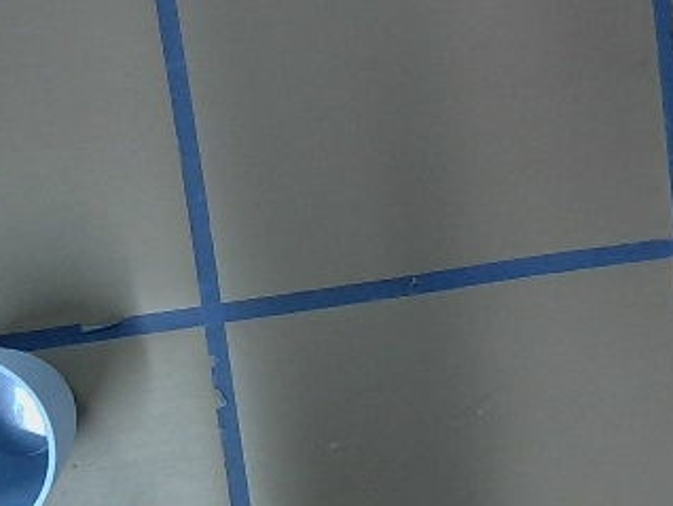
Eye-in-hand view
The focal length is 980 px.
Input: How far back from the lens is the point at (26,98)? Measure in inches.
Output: 18.8
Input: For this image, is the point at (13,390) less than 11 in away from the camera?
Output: no
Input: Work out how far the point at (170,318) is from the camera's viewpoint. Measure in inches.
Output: 19.1
